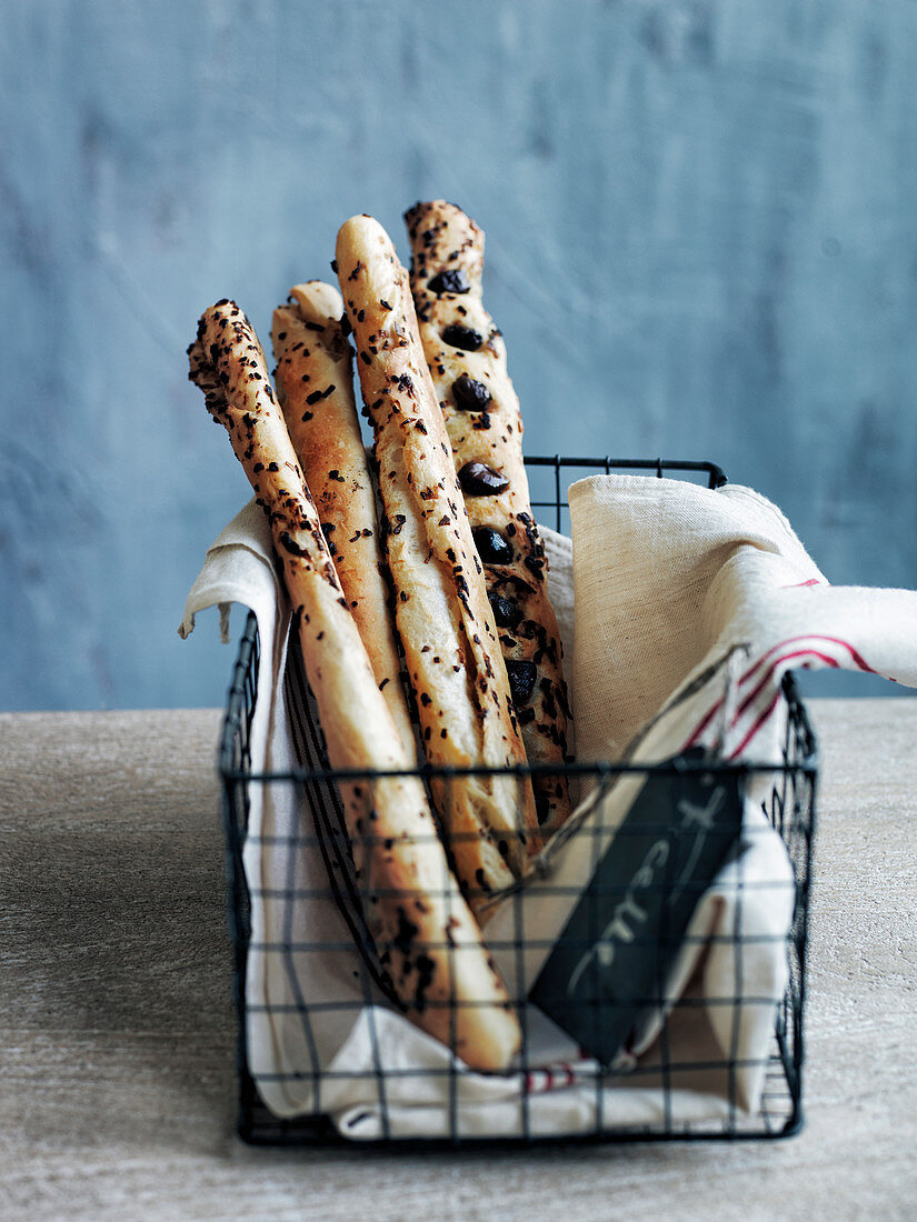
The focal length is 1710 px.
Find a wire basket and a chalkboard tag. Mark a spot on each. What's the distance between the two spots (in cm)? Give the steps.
Wire basket: at (587, 1010), depth ~ 61.1 cm
Chalkboard tag: at (638, 907), depth ~ 60.7 cm
Difference in the image plane ~ 4.1 cm
Depth difference = 61.1 - 60.7 = 0.4 cm
Distance = sqrt(difference in the image plane**2 + depth difference**2) = sqrt(4.1**2 + 0.4**2) = 4.1 cm
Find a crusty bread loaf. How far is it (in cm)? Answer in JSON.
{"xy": [359, 729], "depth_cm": 66.2}
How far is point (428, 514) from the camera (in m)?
0.781
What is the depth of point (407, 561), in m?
0.773
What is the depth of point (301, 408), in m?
0.832
